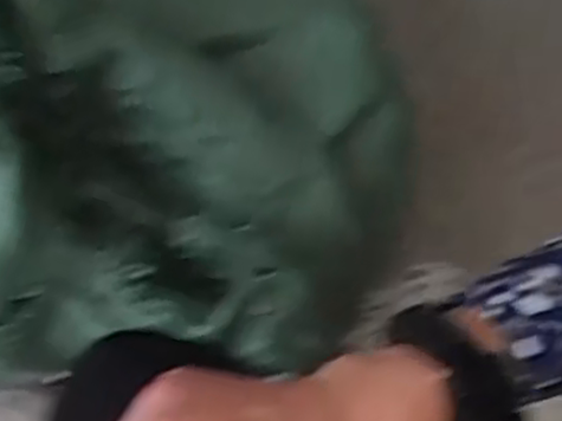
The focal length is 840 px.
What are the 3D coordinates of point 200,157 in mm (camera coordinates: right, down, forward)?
(-77, -50, 795)

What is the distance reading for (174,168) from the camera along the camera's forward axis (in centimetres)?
79.7

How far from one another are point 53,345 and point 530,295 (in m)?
0.471

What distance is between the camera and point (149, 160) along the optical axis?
0.790 meters

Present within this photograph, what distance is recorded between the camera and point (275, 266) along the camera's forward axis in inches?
30.02

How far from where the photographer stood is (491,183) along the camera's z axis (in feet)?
3.481

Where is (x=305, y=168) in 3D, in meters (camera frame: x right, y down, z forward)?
(0.022, -0.040, 0.813)

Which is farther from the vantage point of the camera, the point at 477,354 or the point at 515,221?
the point at 515,221

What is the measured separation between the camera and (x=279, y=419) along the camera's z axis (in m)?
0.351

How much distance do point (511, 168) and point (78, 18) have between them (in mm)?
555

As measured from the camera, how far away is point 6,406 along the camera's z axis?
725mm

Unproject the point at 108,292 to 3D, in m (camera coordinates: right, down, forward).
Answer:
(-0.153, 0.073, 0.729)

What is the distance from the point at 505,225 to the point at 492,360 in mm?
773

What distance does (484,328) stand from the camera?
0.374 m

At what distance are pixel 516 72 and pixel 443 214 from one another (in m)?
0.197

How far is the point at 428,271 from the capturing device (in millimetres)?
914

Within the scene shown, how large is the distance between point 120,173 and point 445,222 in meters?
0.474

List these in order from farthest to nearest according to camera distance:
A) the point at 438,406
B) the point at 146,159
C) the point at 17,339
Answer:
the point at 146,159
the point at 17,339
the point at 438,406

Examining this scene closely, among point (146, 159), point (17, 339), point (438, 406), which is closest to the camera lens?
point (438, 406)

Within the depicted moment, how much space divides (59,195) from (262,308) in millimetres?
206

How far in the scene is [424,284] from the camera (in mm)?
916

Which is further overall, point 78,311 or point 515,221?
point 515,221

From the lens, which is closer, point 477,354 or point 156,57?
point 477,354
